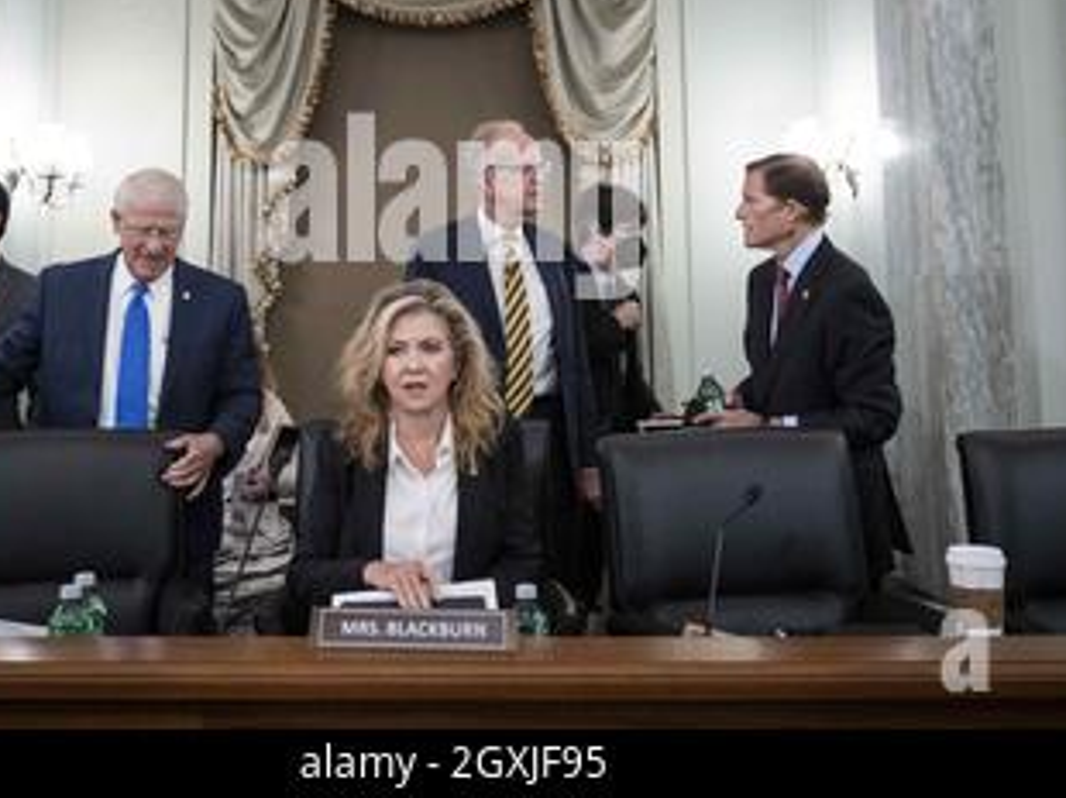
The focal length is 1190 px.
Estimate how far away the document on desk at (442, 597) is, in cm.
166.6
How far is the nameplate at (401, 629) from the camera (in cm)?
127.6
